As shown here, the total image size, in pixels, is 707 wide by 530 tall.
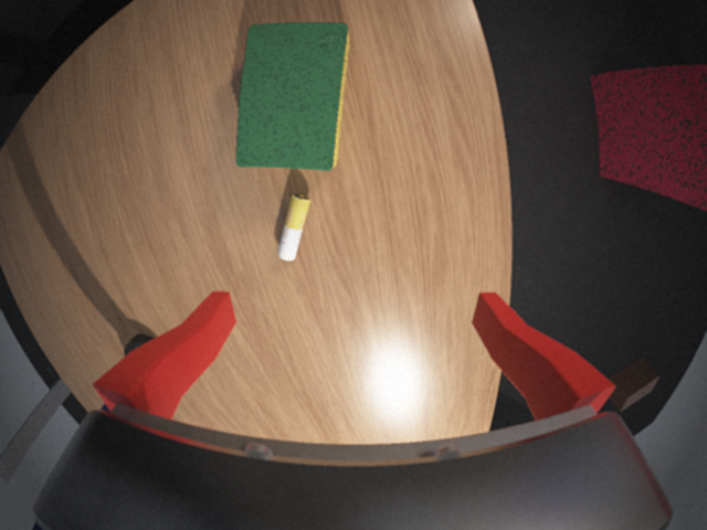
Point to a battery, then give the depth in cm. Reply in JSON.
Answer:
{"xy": [293, 226], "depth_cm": 20.4}

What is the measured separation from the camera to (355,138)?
0.191 metres

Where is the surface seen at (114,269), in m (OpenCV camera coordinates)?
(-0.269, 0.006, 0.236)

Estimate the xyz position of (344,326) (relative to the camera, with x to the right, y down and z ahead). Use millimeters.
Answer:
(-9, 57, 257)

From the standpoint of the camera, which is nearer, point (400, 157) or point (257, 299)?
point (400, 157)

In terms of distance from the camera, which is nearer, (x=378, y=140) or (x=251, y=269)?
(x=378, y=140)

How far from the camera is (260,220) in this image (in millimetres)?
216

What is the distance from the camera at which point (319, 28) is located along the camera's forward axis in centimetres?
12.7

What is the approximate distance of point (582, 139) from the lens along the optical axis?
0.875 meters

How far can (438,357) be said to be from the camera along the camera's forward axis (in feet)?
0.896

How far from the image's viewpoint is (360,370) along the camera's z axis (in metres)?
0.280

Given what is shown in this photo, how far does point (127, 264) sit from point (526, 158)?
1252 millimetres

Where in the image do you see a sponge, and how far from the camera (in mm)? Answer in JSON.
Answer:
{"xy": [292, 95], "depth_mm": 145}

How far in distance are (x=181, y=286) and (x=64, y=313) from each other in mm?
288

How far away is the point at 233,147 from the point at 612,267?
6.012 feet

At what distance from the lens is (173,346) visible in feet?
0.217

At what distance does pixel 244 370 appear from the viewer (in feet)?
0.933

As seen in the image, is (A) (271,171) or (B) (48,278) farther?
(B) (48,278)

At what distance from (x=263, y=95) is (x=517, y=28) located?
124.7cm
